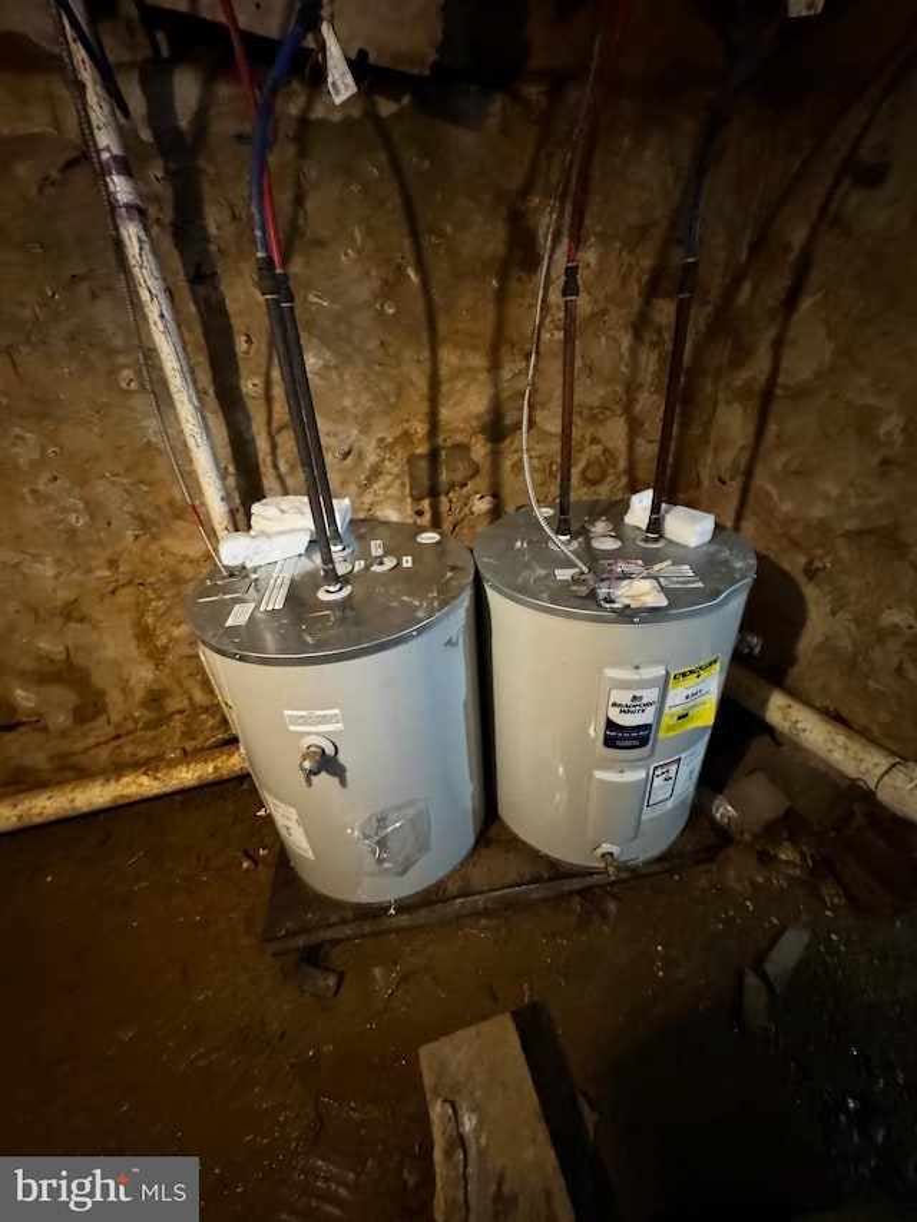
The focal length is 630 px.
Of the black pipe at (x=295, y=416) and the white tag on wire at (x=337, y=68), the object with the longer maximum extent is the black pipe.
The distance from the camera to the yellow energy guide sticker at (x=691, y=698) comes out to 128 cm.
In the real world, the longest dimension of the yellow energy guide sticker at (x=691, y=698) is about 19 cm.
